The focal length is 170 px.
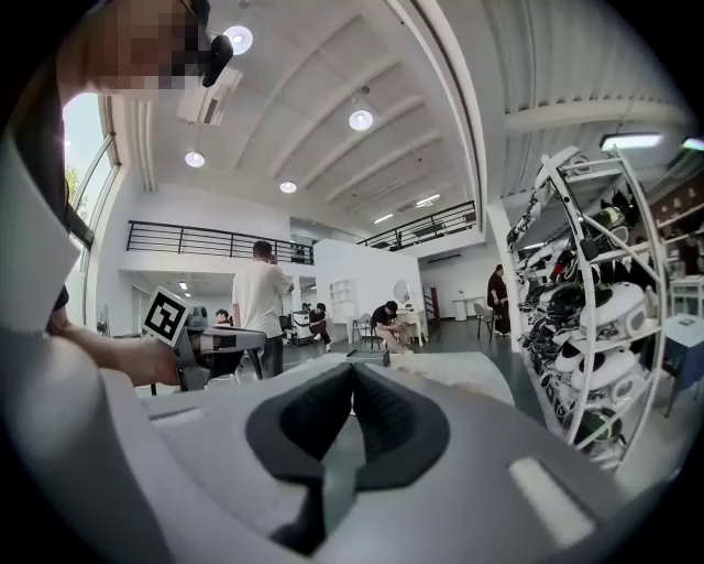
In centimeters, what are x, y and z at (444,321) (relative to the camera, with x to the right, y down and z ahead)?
(354.7, 150.3, 575.3)

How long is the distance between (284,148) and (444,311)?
329.43 inches

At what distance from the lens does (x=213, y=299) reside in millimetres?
6190

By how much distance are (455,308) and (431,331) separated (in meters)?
1.64

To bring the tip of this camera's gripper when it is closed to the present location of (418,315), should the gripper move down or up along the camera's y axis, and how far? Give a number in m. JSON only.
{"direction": "down", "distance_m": 0.720}

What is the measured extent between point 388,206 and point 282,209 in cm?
566.7

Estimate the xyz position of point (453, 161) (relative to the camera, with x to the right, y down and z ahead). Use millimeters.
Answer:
(4152, -4895, 5258)

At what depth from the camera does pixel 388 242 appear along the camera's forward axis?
6907 mm

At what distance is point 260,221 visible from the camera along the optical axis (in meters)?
5.60

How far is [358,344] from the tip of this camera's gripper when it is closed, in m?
4.72

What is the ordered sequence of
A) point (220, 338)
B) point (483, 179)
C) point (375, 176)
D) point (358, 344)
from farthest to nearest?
point (375, 176) > point (358, 344) > point (483, 179) > point (220, 338)

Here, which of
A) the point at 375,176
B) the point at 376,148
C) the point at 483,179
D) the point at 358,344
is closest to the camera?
the point at 483,179

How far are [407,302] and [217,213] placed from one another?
668.0 cm

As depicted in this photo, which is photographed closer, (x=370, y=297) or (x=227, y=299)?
(x=370, y=297)

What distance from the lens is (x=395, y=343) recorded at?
3078 millimetres

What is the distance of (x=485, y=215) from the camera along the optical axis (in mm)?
2638

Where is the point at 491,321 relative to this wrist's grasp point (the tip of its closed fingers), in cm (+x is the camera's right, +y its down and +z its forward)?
(277.7, 73.2, 258.0)

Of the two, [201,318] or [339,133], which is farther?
[339,133]

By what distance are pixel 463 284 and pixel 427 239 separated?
2105 mm

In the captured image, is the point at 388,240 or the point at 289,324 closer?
the point at 289,324

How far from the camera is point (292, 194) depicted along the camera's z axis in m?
6.64

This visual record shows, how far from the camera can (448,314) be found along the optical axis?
5.65 metres

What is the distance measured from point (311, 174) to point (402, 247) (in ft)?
15.63

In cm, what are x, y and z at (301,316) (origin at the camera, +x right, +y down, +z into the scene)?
(-160.0, 112.8, 515.3)

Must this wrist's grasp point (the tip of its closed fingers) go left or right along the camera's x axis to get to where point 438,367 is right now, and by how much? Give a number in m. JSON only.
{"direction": "right", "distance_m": 0.474}

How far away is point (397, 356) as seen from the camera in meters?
1.08

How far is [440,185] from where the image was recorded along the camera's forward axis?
23.367 ft
